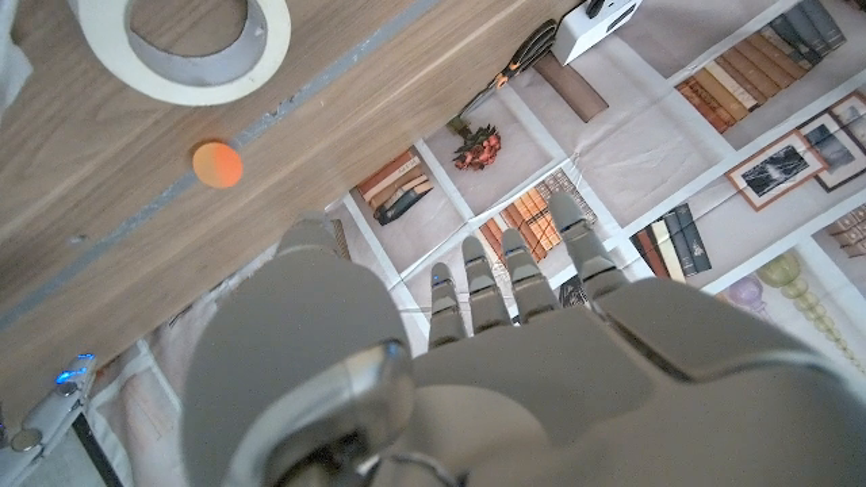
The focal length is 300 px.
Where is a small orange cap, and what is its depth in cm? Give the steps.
Position in the image: (218, 164)
Endpoints: (217, 142), (217, 187)
Span in pixels = 187 - 142 = 45 px
Physical span: about 4.7 cm
Distance = focal length * physical span / span in pixels = 300 * 4.7 / 45 = 31.3 cm
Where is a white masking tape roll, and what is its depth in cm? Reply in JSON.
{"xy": [199, 80], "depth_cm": 22.9}
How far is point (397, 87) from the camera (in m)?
0.40
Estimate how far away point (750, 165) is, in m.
0.46
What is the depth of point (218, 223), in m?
0.42
